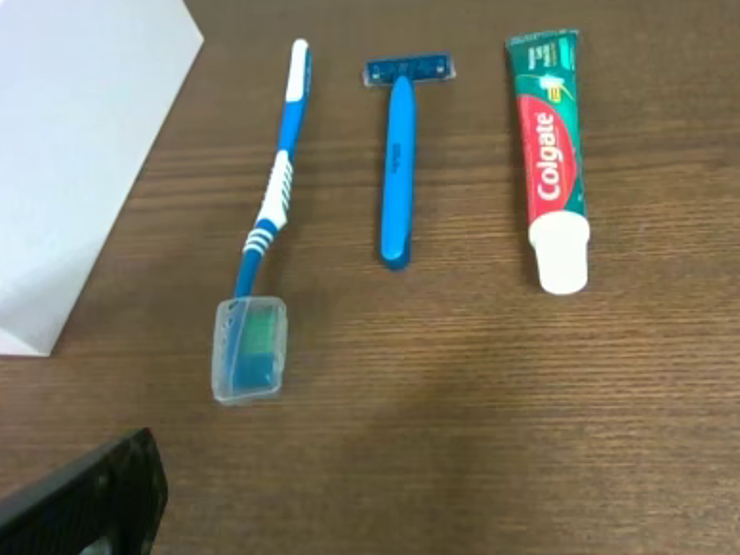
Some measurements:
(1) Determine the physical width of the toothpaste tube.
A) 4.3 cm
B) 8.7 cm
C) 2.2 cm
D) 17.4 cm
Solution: C
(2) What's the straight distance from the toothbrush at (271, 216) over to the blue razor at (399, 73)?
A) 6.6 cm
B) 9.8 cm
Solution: B
